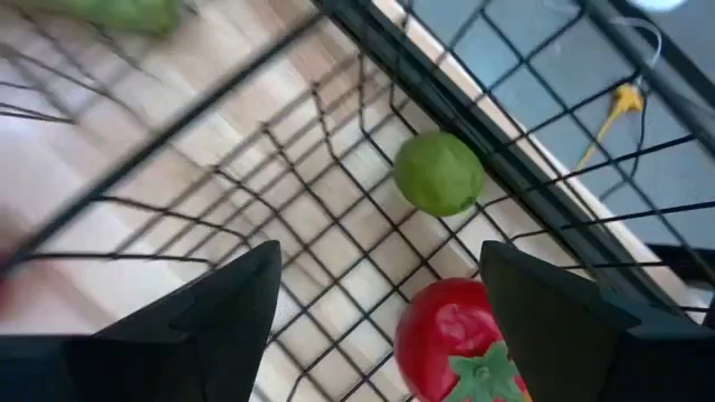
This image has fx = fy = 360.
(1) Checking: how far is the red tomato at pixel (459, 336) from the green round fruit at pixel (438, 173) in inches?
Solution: Roughly 3.2 inches
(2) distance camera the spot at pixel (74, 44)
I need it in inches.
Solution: Roughly 8.8 inches
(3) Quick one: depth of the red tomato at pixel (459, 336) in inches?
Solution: Roughly 6.7 inches
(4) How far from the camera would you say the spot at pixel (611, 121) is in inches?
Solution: Roughly 41.9 inches
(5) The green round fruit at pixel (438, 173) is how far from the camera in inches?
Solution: Roughly 7.6 inches
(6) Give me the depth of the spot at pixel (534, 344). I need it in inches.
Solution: Roughly 3.3 inches
